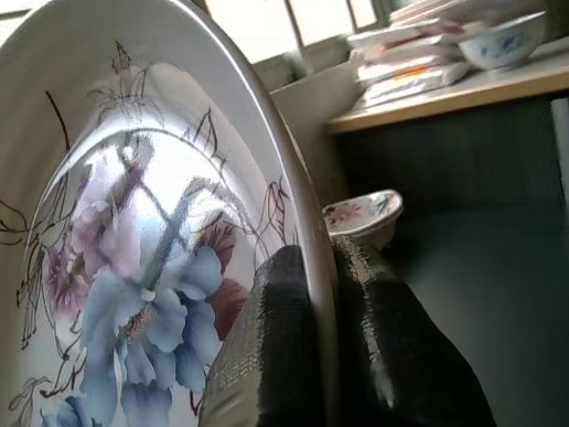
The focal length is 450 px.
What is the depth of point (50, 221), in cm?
17.7
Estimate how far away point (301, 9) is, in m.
0.912
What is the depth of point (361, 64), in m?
0.869
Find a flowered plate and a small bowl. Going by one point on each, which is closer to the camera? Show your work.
Flowered plate: at (120, 181), depth ≈ 14.9 cm
Small bowl: at (503, 45), depth ≈ 61.2 cm
Depths: 14.9 < 61.2
Closer: flowered plate
